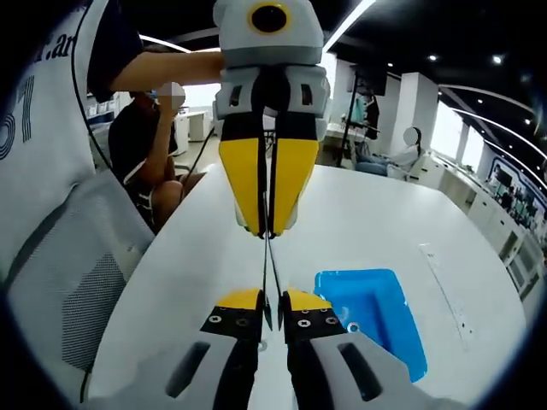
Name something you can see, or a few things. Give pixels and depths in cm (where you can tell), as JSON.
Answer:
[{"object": "tweezers", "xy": [276, 272]}, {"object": "container", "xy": [372, 317], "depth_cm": 19.4}]

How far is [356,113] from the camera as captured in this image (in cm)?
146.9

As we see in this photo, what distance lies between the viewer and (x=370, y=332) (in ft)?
0.57

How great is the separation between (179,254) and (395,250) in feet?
1.38

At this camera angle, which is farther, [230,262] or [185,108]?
[185,108]

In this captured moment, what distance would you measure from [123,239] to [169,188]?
0.37 m

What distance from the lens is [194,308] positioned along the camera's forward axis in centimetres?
19.4

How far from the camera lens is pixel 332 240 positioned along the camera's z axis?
33.3 cm

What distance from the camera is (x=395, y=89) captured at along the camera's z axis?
2.90m

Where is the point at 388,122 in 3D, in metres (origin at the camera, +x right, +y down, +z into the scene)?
(2.750, -2.080, 3.357)

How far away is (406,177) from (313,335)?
214.1 centimetres

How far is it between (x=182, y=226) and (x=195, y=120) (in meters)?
3.97

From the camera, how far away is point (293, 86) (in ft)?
0.33

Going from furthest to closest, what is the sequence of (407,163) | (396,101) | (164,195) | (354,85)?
(396,101)
(407,163)
(354,85)
(164,195)

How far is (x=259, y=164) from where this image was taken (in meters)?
0.08

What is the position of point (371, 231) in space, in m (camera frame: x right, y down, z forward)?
(0.220, 0.051, 0.366)

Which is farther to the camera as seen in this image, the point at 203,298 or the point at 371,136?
the point at 371,136

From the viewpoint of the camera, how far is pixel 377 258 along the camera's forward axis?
0.30 m
